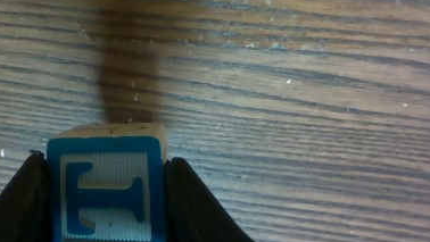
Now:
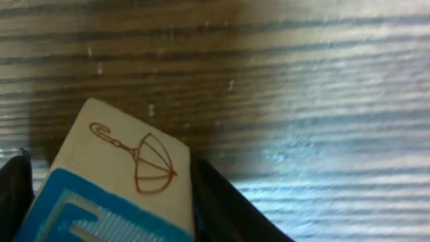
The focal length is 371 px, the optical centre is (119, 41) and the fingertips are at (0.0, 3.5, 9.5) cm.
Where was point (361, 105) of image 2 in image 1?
[294, 154]
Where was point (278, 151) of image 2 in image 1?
[237, 175]
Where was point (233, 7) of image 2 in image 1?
[231, 76]
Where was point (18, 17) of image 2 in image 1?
[90, 51]
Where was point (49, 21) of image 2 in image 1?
[111, 58]
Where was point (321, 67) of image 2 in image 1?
[275, 125]
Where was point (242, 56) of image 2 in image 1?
[230, 108]
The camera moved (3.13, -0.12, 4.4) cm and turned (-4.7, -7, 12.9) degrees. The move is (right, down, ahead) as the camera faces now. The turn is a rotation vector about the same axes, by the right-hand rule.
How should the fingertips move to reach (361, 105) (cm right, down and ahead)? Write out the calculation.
Match in image 1: (294, 154)
Lens distortion: small
Without the rotation = (294, 154) rotated by (4.7, 7, -12.9) degrees = (368, 80)
Shift in y = 80 − 105 = -25 px
Pixels from centre = 80 − 41 = 39 px
Depth = (focal length × move down − pixels from centre × move ahead) / shift = (371 × (-0.12) − 39 × 4.4) / (-25) = (-44.52 − 171.6) / (-25) = -216.12 / (-25) = 8.6 cm
Right of the camera = (x − centre x) × depth / focal length = (361 − 119) × 8.6 / 371 = 5.6 cm
Down from the camera = (y − centre y) × depth / focal length = (105 − 41) × 8.6 / 371 = 1.5 cm
From the fingertips = (right, down, depth) − fingertips = (5.6, 1.5, 8.6) − (0.0, 3.5, 9.5) = (5.6, -2.0, -0.9) cm
Would closing now pinch that exact spot? no
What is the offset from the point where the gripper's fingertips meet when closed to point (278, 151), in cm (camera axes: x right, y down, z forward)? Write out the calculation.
Match in image 1: (237, 175)
Lens distortion: small
Without the rotation = (237, 175) rotated by (4.7, 7, -12.9) degrees = (310, 112)
Shift in y = 112 − 151 = -39 px
Pixels from centre = 112 − 41 = 71 px
Depth = (focal length × move down − pixels from centre × move ahead) / shift = (371 × (-0.12) − 71 × 4.4) / (-39) = (-44.52 − 312.4) / (-39) = -356.92 / (-39) = 9.2 cm
Right of the camera = (x − centre x) × depth / focal length = (278 − 119) × 9.2 / 371 = 3.9 cm
Down from the camera = (y − centre y) × depth / focal length = (151 − 41) × 9.2 / 371 = 2.7 cm
From the fingertips = (right, down, depth) − fingertips = (3.9, 2.7, 9.2) − (0.0, 3.5, 9.5) = (3.9, -0.8, -0.3) cm
Would closing now pinch that exact spot? maybe
